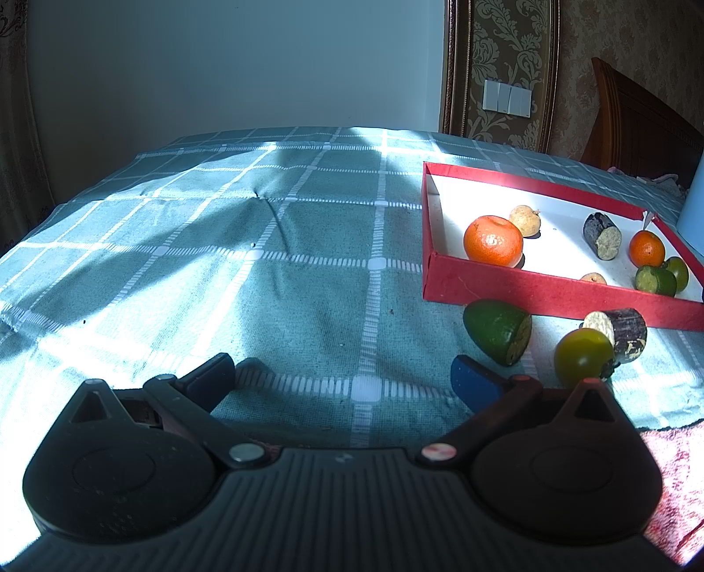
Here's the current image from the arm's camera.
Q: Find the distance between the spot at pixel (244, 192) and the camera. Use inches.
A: ~13.3 inches
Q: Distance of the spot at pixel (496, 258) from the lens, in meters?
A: ~0.200 meters
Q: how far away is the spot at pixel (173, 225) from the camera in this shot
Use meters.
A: ~0.281 meters
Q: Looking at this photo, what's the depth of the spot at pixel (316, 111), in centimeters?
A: ~78.9 centimeters
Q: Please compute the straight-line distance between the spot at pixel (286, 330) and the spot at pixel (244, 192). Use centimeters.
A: ~21.6 centimeters
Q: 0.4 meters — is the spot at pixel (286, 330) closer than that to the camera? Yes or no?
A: Yes
